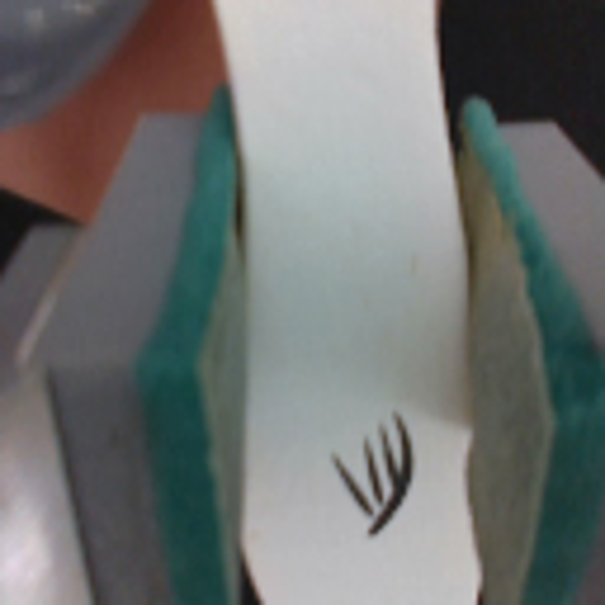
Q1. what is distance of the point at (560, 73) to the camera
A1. 0.172 m

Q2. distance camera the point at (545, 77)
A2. 0.172 m

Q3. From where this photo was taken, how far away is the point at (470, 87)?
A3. 0.171 m

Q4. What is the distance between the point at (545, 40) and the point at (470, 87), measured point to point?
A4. 0.023 m

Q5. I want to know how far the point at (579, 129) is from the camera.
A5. 0.178 m

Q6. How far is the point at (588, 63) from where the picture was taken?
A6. 0.172 m

